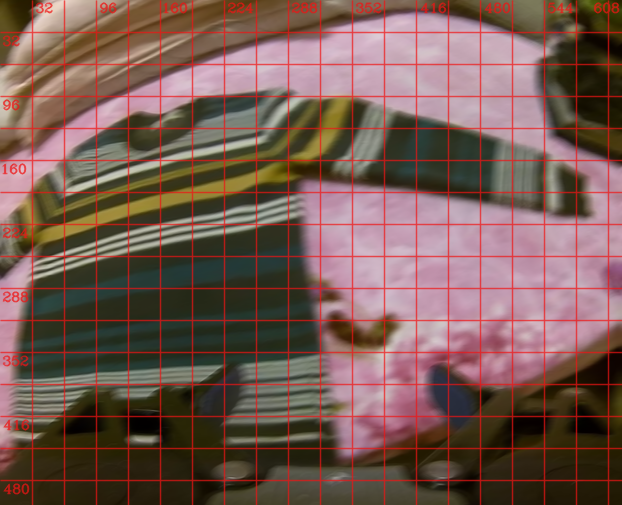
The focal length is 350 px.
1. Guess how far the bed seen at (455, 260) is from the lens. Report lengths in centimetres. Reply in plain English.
39.0 centimetres.
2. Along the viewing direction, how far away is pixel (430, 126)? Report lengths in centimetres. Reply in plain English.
50.5 centimetres, roughly.
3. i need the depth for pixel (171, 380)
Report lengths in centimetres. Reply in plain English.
About 36.2 centimetres from the camera.
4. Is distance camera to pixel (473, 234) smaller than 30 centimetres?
No
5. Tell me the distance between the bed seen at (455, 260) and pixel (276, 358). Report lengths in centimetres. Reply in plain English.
~23.0 centimetres
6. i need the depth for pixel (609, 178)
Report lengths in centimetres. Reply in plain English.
Close to 42.7 centimetres.
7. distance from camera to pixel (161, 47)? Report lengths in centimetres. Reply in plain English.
63.6 centimetres.
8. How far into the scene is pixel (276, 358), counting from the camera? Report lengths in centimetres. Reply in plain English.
Depth: 36.2 centimetres.
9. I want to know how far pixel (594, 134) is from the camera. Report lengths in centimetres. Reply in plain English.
It's 44.6 centimetres away.
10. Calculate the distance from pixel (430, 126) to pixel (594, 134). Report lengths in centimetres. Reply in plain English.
Looks like 30.3 centimetres.
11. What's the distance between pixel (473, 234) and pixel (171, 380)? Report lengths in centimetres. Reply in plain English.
Around 39.1 centimetres, point to point.
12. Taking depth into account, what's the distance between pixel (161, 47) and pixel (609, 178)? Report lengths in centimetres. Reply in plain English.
~88.7 centimetres
